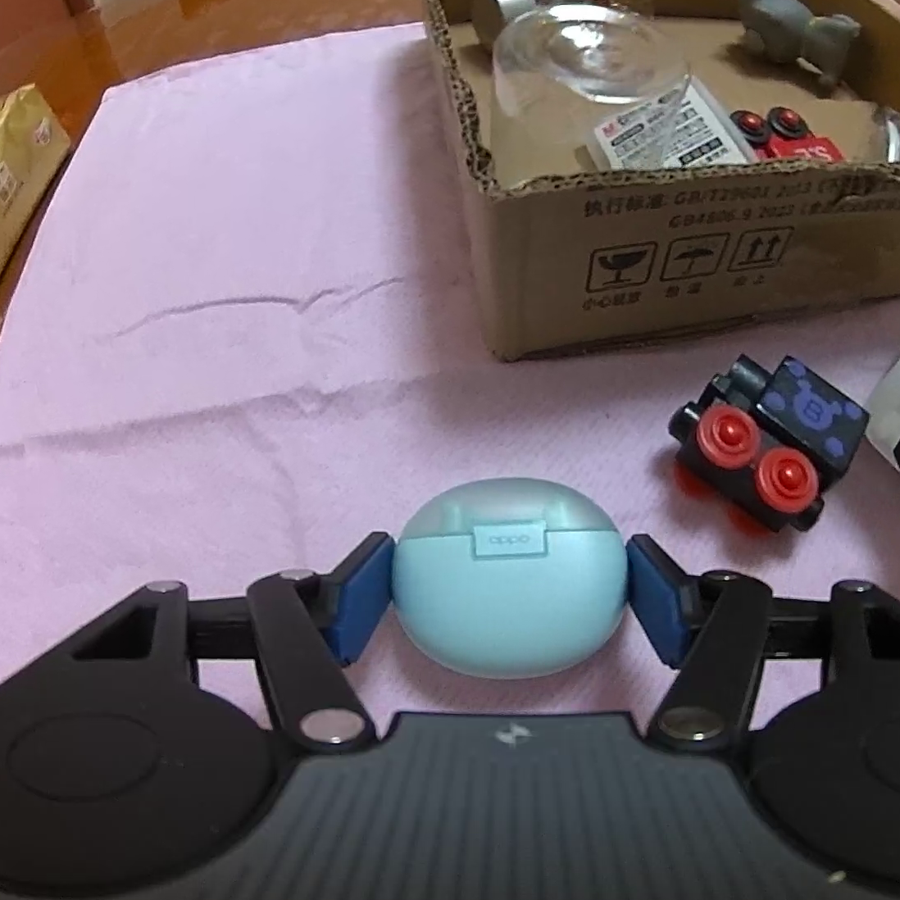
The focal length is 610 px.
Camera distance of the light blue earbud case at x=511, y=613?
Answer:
Somewhere near 5.2in.
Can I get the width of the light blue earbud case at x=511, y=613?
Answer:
2.2in wide.
